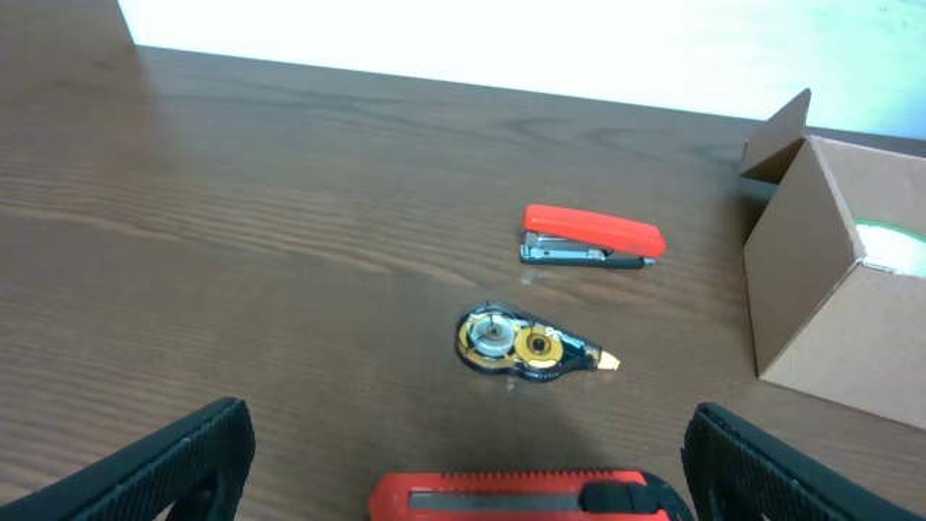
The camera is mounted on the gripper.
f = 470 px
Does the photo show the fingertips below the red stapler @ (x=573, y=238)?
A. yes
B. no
A. yes
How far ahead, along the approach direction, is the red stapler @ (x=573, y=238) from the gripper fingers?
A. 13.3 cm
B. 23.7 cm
B. 23.7 cm
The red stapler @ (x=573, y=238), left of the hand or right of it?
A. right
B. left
A. right
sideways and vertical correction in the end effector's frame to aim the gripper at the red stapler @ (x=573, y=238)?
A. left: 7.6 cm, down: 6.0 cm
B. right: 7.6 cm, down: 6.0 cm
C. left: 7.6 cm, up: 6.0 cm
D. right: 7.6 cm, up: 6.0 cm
B. right: 7.6 cm, down: 6.0 cm
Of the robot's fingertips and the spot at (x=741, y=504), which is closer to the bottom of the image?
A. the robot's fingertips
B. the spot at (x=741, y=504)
B. the spot at (x=741, y=504)
